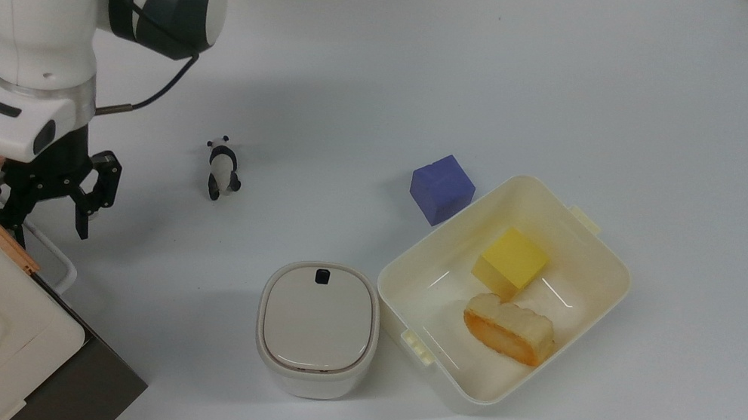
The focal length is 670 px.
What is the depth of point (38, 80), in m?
0.555
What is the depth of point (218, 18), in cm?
60.7
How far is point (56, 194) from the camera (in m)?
0.688
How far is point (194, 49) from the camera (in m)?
0.617
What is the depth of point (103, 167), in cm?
70.3
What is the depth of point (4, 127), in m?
0.549
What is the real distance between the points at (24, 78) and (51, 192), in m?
0.161
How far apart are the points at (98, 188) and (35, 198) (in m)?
0.079
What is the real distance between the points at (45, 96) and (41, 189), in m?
0.130
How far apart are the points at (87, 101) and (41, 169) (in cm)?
8.4
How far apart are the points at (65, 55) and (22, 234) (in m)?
0.238
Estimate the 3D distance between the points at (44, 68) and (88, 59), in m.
0.041
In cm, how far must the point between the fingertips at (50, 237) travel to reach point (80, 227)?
3.3
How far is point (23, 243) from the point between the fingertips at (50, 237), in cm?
3.4
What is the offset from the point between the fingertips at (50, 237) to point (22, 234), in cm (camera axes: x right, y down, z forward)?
-1.2, -0.3, -4.0
